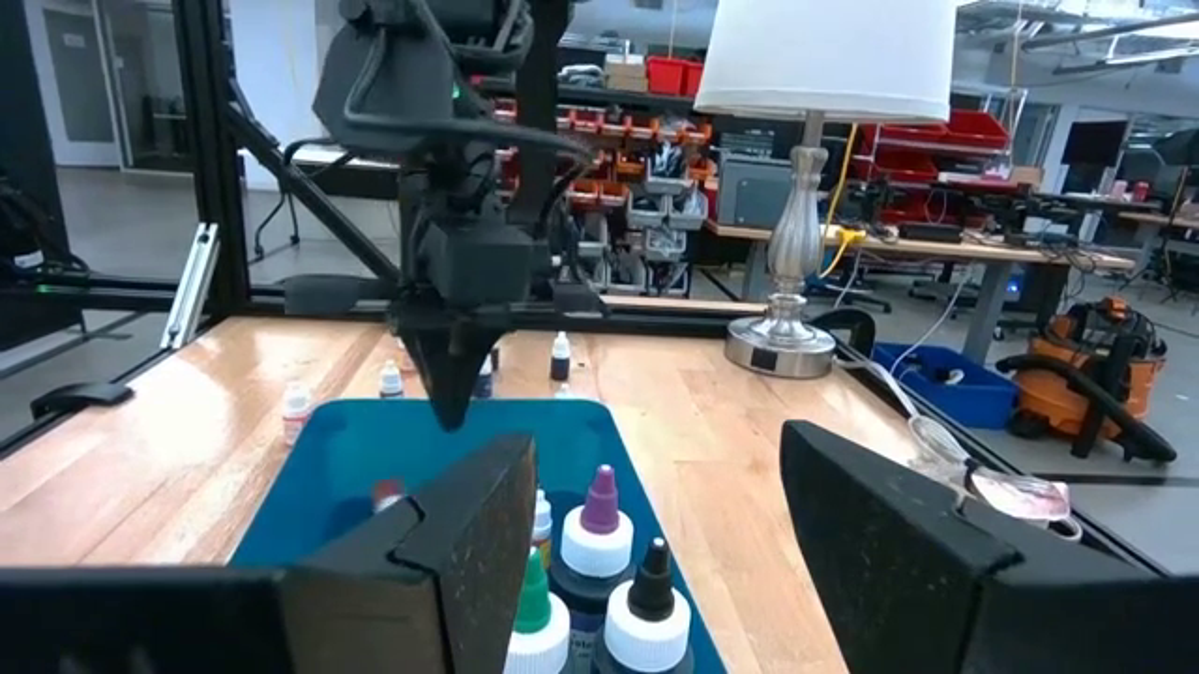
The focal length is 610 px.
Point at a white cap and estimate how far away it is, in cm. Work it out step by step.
Position in the image: (647, 644)
Edge pixels: (605, 621), (688, 634)
Apparent size = sqrt((688 - 605)**2 + (634 - 621)**2) = 84 px
True size ~ 2.7 cm
Depth = focal length * true size / apparent size = 610 * 2.7 / 84 = 19.6 cm
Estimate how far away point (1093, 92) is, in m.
4.326
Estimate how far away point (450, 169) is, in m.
0.327
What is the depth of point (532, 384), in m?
0.604
